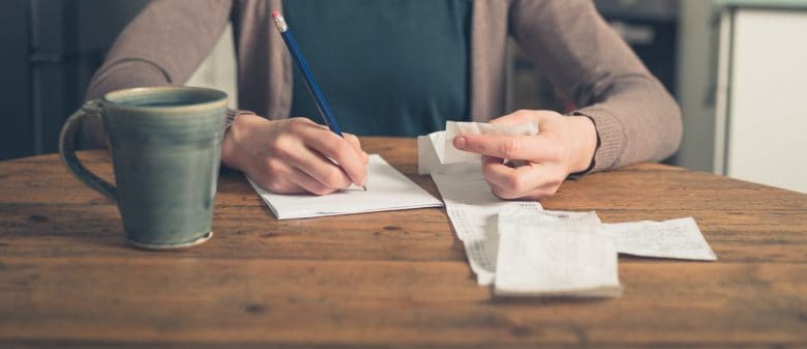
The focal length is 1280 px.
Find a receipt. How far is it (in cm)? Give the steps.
Pixel: (555, 256)
Edges: (499, 245), (617, 267)
Apparent span = √((617 − 499)² + (267 − 245)²) = 120 px
Actual span ≈ 8.8 cm
Depth = focal length × actual span / apparent span = 1280 × 8.8 / 120 = 93.9 cm
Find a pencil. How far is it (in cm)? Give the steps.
Pixel: (307, 75)
Edges: (272, 10), (365, 188)
Apparent span = √((365 − 272)² + (188 − 10)²) = 201 px
Actual span ≈ 17.3 cm
Depth = focal length × actual span / apparent span = 1280 × 17.3 / 201 = 110.2 cm
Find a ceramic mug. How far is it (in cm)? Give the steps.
Pixel: (156, 161)
Edges: (136, 88), (181, 245)
Apparent span = √((181 − 136)² + (245 − 88)²) = 163 px
Actual span ≈ 12.2 cm
Depth = focal length × actual span / apparent span = 1280 × 12.2 / 163 = 95.8 cm
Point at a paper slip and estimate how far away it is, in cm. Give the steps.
Pixel: (355, 200)
Edges: (268, 204), (436, 198)
Apparent span = √((436 − 268)² + (204 − 198)²) = 168 px
Actual span ≈ 14.5 cm
Depth = focal length × actual span / apparent span = 1280 × 14.5 / 168 = 110.5 cm
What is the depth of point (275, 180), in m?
1.122
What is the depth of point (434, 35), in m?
1.572
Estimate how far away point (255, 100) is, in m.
1.586
